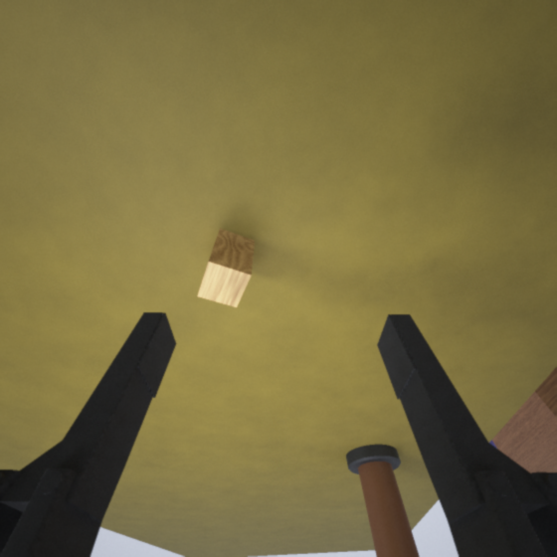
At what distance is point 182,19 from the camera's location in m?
0.122

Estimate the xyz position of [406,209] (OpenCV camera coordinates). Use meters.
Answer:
(0.089, -0.048, 0.182)

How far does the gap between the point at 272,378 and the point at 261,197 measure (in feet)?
0.721

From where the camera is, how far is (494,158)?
163 millimetres

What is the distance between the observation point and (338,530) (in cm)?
90.7

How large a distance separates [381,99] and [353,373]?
0.268 metres

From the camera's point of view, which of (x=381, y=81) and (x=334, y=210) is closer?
(x=381, y=81)

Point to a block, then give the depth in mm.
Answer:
(228, 269), 158 mm

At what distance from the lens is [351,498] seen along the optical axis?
65.2 cm

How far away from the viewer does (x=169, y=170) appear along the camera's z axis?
16.3cm

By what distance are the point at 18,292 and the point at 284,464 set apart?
0.493 metres

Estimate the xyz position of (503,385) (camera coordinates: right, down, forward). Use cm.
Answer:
(28.5, 13.5, 33.1)

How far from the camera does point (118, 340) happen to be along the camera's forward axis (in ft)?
0.860

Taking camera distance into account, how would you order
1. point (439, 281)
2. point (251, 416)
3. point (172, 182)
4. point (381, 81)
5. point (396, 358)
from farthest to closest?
point (251, 416)
point (439, 281)
point (172, 182)
point (381, 81)
point (396, 358)

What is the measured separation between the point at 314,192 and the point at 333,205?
0.054 ft

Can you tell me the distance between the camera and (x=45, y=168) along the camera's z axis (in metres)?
0.161

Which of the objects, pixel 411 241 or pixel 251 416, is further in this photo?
pixel 251 416

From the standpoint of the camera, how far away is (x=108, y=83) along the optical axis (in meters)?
0.136
